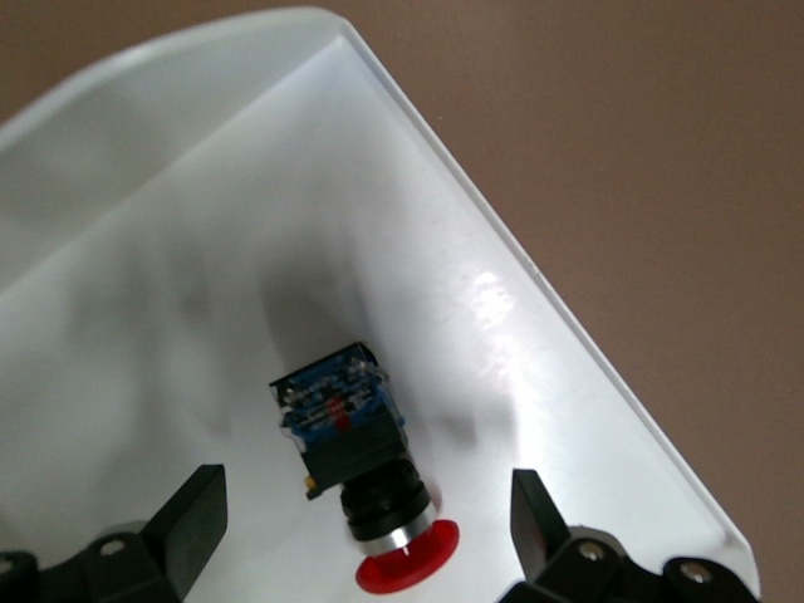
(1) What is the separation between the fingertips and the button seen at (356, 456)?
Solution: 1.0 cm
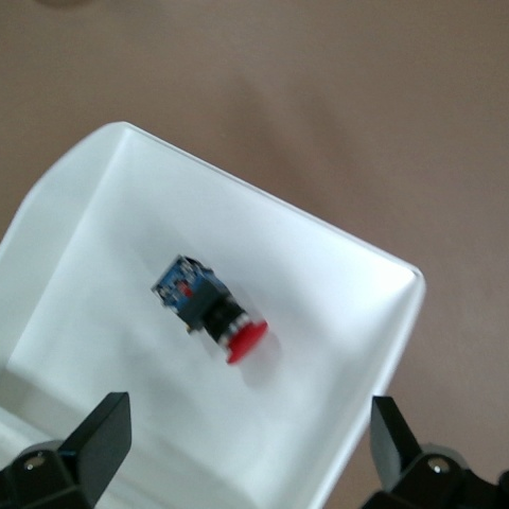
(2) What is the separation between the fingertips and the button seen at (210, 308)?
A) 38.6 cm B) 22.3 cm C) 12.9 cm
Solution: C) 12.9 cm
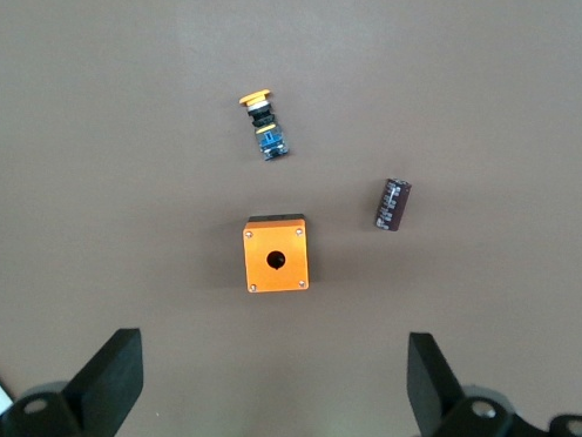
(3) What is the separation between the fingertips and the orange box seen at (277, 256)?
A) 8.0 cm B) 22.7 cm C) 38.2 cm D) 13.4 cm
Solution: C) 38.2 cm
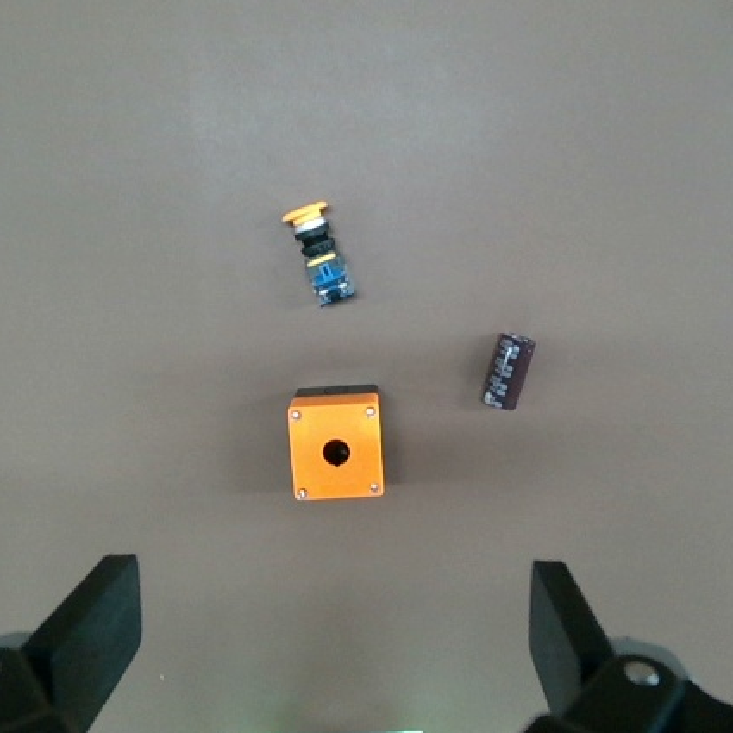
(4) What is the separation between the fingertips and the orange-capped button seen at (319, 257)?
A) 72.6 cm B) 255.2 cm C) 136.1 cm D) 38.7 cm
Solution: D) 38.7 cm
